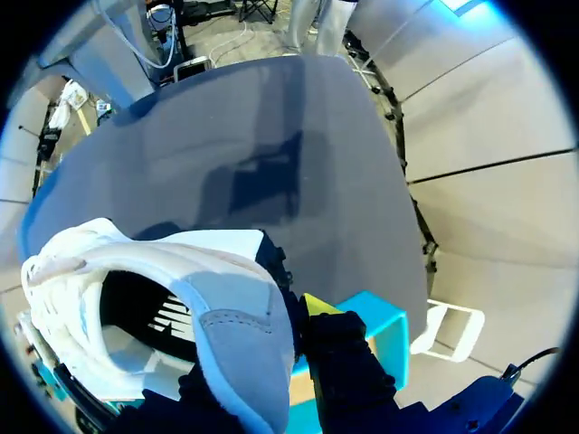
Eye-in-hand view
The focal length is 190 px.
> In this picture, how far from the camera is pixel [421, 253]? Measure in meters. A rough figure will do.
0.46 meters
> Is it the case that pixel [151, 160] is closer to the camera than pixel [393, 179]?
yes
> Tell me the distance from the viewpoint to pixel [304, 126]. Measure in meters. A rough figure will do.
0.39 meters
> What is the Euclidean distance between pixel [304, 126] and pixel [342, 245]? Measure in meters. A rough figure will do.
0.28 meters
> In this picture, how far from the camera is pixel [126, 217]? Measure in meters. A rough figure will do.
0.30 meters
